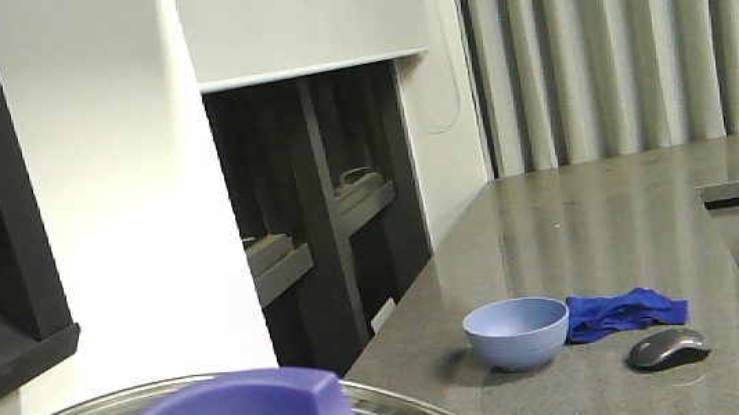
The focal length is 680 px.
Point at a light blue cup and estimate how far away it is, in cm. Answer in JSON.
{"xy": [515, 334], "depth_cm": 101.6}
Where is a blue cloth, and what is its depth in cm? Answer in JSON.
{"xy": [595, 317], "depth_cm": 102.4}
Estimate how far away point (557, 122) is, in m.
2.405
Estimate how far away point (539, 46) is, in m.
2.317
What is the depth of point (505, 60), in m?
2.381
